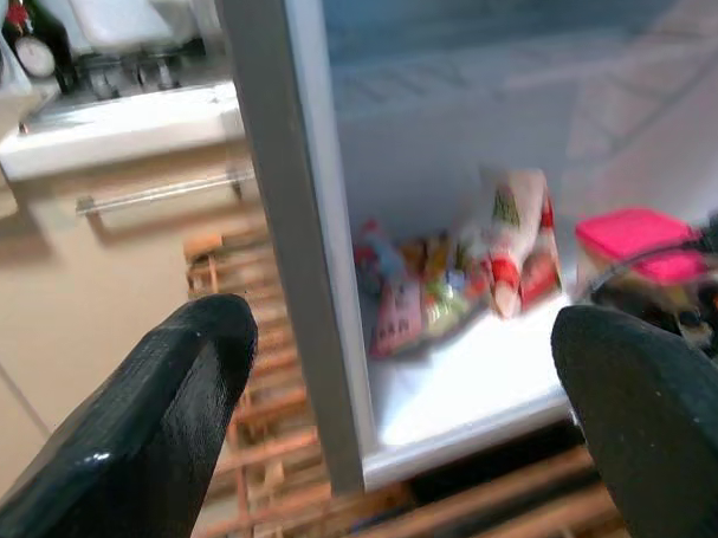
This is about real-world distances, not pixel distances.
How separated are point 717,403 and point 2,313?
0.788 meters

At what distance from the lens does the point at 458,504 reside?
1.038ft

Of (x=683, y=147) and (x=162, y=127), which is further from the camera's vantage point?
(x=162, y=127)

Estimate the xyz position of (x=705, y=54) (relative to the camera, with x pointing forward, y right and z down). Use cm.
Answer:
(38.0, 27.7, -17.1)

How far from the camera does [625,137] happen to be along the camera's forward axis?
477mm

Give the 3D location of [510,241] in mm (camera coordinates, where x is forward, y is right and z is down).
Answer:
(380, 120, -22)

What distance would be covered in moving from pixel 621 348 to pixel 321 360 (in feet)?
0.656

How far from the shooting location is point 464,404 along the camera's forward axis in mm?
341

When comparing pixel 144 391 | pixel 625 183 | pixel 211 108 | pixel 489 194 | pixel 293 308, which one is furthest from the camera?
pixel 211 108

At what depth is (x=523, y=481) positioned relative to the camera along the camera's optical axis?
12.69 inches

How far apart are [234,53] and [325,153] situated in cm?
5.1

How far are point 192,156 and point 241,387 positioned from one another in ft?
1.912

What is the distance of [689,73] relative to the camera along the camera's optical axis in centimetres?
39.8

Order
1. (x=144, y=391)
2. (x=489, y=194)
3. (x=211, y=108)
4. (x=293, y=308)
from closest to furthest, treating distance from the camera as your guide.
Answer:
(x=144, y=391) → (x=293, y=308) → (x=489, y=194) → (x=211, y=108)

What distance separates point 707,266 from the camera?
0.260 m

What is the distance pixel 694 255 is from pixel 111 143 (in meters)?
0.587

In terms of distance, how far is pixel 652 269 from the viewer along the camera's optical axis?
274 mm

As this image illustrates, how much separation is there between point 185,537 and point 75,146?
0.603 meters

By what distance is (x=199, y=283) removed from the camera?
62.3 cm

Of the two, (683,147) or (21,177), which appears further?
(21,177)

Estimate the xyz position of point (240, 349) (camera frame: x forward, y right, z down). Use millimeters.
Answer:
(92, -23, 15)

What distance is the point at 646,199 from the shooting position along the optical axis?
47.7 cm

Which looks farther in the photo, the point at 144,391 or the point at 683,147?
the point at 683,147
